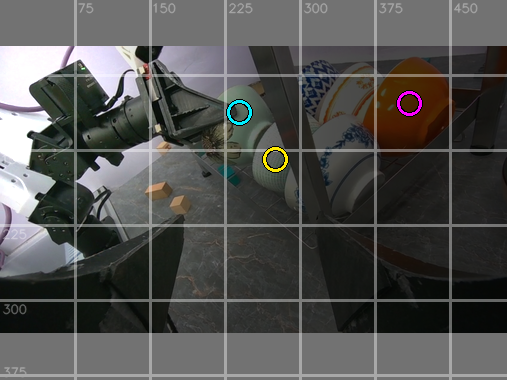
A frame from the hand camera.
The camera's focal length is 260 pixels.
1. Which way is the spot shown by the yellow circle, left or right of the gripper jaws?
Right.
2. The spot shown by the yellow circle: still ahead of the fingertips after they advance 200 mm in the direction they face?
No.
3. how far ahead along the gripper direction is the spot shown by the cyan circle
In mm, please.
200 mm.
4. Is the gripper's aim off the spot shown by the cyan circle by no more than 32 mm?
No.
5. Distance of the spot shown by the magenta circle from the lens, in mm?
260 mm.
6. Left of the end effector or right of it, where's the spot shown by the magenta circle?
Right.
